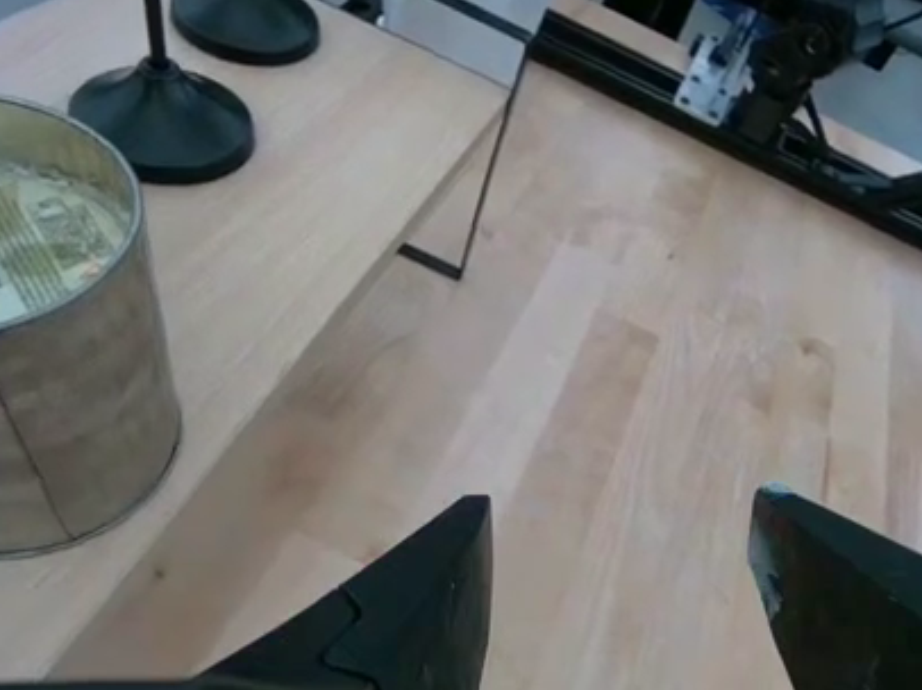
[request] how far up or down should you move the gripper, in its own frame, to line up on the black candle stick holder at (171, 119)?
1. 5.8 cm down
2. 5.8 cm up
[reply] 2. 5.8 cm up
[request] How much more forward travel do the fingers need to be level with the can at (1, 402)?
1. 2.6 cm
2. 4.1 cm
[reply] 2. 4.1 cm
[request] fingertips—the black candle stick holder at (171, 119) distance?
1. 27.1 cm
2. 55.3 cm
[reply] 1. 27.1 cm
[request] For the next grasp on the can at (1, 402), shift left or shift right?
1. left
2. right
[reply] 1. left
